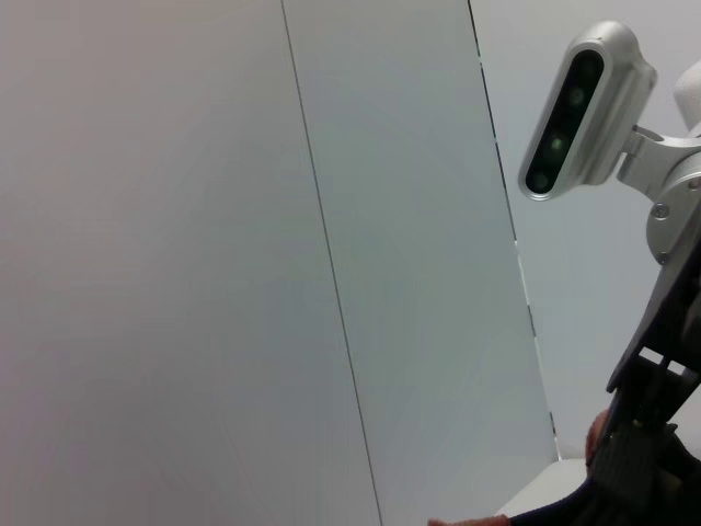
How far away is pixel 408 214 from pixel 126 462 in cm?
43.5

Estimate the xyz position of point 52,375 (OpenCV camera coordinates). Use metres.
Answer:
(-0.196, 0.074, 0.454)

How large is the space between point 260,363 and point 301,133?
23.7 centimetres

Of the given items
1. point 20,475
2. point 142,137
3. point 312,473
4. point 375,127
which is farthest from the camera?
point 375,127

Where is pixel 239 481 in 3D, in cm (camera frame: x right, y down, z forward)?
(-8.6, 17.9, 55.5)

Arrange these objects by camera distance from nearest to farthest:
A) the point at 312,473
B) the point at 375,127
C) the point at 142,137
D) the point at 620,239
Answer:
the point at 142,137, the point at 312,473, the point at 375,127, the point at 620,239

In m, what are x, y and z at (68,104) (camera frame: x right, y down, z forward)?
(-0.199, -0.117, 0.489)

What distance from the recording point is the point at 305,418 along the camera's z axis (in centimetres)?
62.0

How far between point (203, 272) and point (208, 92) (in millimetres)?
160

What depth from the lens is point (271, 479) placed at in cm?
58.1

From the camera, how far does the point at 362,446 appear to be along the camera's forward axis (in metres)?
0.673

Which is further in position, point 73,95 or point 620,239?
point 620,239

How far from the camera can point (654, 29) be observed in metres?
0.847

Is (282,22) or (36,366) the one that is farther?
(282,22)

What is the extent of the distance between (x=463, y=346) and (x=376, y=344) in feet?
0.563

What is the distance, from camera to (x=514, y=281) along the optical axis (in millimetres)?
955

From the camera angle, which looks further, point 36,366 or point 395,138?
point 395,138

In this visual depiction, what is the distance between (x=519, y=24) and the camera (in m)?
0.942

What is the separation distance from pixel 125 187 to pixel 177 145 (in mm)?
65

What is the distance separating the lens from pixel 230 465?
21.70 inches

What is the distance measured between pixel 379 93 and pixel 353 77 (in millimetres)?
47

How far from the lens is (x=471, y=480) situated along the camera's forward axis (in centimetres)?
80.5

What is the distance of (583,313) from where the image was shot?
37.00 inches
